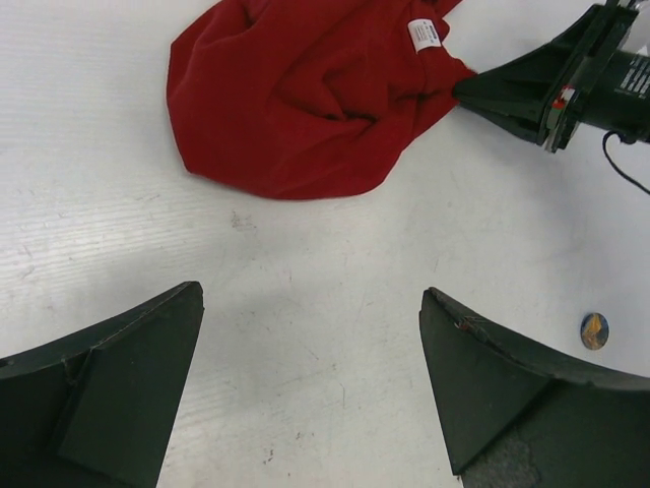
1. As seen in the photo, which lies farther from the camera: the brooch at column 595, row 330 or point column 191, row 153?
That's the brooch at column 595, row 330.
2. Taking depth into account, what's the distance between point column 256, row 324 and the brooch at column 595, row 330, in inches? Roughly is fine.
Best guess: 16 inches.
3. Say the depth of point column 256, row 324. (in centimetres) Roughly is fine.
Around 29 centimetres.
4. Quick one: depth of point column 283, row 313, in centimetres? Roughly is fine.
30 centimetres, roughly.
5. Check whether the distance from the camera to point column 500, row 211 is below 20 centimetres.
nope
